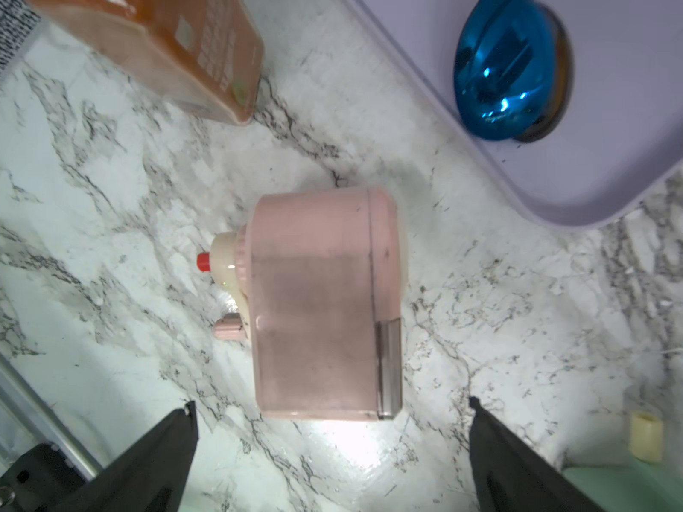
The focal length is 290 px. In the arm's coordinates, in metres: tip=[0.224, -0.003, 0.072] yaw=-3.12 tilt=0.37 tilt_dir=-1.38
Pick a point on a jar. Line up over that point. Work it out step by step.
Jar: pixel (171, 53)
Going straight down, the gripper lands at: (327, 392)
Offset right in the image ≈ -0.054 m
Offset up in the image ≈ 0.115 m
Image right, in the arm's axes = (cos(yaw), sin(yaw)) = (cos(-3.12), sin(-3.12)) = (-1.000, -0.022)
Image up, in the arm's axes = (-sin(yaw), cos(yaw)) = (0.022, -1.000)
Move = offset right × image right + offset up × image up = -0.054 × (-1.000, -0.022) + 0.115 × (0.022, -1.000) = (0.057, -0.114) m
Target = tip + move = (0.224, -0.003) + (0.057, -0.114) = (0.281, -0.117) m
Length of the move = √(0.057² + (-0.114)²) = 0.127 m
Lined up before moving (within 0.02 m)? 0.127 ≥ 0.02, so no
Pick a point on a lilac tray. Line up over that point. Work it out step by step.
Lilac tray: pixel (637, 146)
Going straight down, the gripper lands at: (327, 392)
Offset right in the image ≈ 0.147 m
Offset up in the image ≈ 0.097 m
Image right, in the arm's axes = (cos(yaw), sin(yaw)) = (cos(-3.12), sin(-3.12)) = (-1.000, -0.022)
Image up, in the arm's axes = (-sin(yaw), cos(yaw)) = (0.022, -1.000)
Move = offset right × image right + offset up × image up = 0.147 × (-1.000, -0.022) + 0.097 × (0.022, -1.000) = (-0.145, -0.100) m
Target = tip + move = (0.224, -0.003) + (-0.145, -0.100) = (0.079, -0.103) m
Length of the move = √((-0.145)² + (-0.100)²) = 0.176 m
Lined up before moving (within 0.02 m)? 0.176 ≥ 0.02, so no
